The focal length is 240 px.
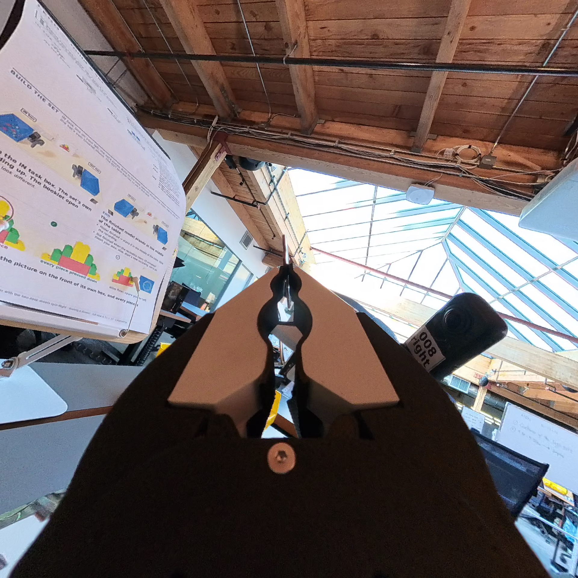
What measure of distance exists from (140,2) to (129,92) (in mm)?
1413

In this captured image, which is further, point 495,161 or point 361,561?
point 495,161

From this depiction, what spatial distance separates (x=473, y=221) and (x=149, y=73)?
600.1 cm

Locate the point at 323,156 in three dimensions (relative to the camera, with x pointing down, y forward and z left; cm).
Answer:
(-149.8, 274.5, -39.0)

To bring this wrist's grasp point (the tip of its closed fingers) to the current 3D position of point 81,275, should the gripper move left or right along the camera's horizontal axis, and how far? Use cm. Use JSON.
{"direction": "left", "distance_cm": 27.6}

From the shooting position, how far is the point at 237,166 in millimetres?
4592

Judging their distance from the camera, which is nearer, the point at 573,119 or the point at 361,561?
the point at 361,561

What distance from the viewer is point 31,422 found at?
312mm

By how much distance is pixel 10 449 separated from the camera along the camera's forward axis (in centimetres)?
26.5

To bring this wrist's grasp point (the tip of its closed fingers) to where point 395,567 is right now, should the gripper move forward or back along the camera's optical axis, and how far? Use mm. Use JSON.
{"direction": "back", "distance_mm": 115}

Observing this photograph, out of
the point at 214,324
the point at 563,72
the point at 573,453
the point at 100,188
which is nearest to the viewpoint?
the point at 214,324

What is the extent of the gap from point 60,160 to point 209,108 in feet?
14.02

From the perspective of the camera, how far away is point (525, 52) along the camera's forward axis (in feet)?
5.63

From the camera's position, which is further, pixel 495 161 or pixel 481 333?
pixel 495 161

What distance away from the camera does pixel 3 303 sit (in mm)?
249

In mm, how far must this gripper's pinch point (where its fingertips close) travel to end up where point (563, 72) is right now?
2353

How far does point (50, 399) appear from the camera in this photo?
14.31 inches

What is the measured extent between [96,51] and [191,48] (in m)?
1.62

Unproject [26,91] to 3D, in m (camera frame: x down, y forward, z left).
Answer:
(-0.217, 0.267, 0.289)

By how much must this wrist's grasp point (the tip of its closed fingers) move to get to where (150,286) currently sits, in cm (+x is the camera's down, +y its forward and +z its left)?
(0.9, 27.9, 24.5)

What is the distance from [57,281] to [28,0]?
36.6 cm

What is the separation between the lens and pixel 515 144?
88.99 inches

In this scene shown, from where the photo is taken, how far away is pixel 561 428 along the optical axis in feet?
9.43

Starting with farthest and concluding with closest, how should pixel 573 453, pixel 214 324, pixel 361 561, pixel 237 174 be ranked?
pixel 237 174 > pixel 573 453 > pixel 214 324 > pixel 361 561

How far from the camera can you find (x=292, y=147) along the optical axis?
2.92 m

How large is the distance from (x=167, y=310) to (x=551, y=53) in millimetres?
3517

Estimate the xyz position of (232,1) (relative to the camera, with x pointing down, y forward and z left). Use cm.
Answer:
(-272.6, 230.3, 53.9)
